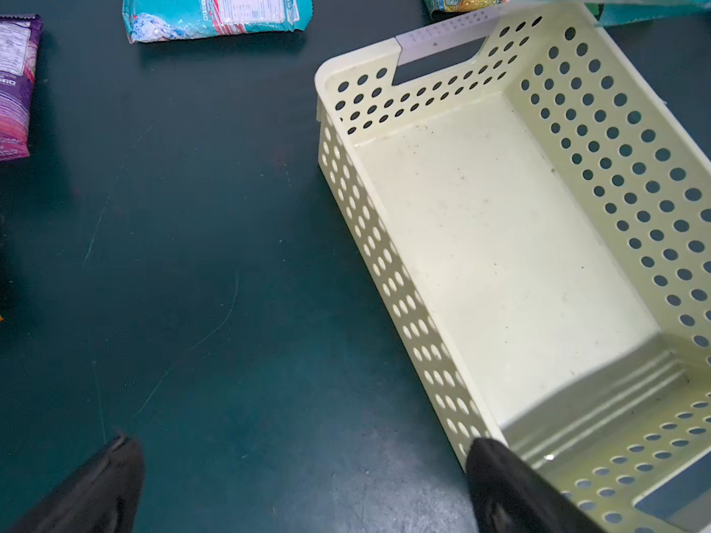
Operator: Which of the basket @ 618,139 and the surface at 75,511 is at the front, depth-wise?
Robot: the surface at 75,511
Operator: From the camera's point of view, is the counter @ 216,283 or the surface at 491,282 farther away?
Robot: the surface at 491,282
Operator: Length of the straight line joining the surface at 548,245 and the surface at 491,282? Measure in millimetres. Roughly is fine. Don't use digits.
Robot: fifty-eight millimetres
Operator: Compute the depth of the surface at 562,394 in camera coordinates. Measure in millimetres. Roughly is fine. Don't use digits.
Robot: two hundred seventy-one millimetres
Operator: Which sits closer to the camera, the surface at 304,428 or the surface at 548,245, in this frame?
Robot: the surface at 304,428
